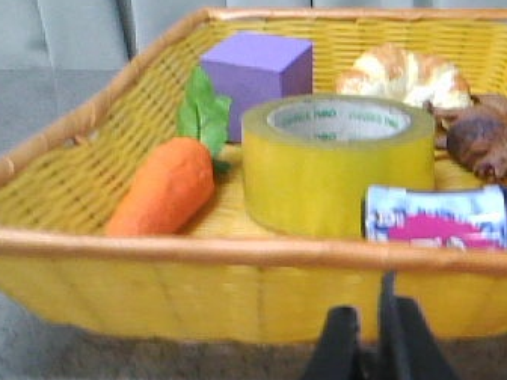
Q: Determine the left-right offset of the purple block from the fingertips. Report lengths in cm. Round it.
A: left by 8 cm
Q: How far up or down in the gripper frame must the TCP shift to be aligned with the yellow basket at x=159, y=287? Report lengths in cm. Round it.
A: down by 7 cm
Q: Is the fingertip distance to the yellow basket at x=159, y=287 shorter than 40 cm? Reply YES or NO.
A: YES
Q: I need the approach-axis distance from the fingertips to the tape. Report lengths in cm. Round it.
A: 25 cm
